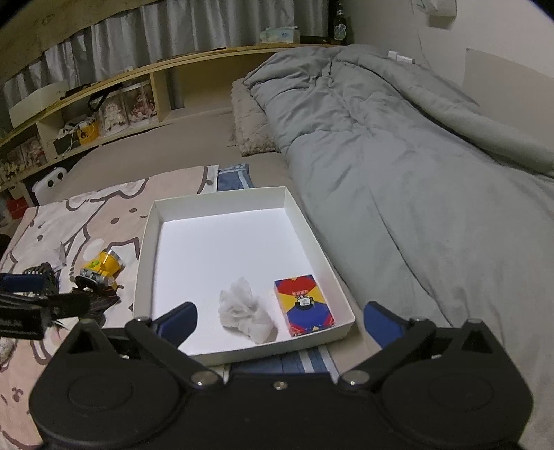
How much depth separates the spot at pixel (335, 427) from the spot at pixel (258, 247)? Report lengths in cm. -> 41 cm
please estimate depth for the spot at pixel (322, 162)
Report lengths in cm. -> 50 cm
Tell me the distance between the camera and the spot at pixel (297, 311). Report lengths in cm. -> 33 cm
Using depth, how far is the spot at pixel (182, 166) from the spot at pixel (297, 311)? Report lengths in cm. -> 60 cm
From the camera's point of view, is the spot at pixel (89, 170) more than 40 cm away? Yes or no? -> yes
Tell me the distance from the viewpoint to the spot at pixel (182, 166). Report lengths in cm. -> 73 cm
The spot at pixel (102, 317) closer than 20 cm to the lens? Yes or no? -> no
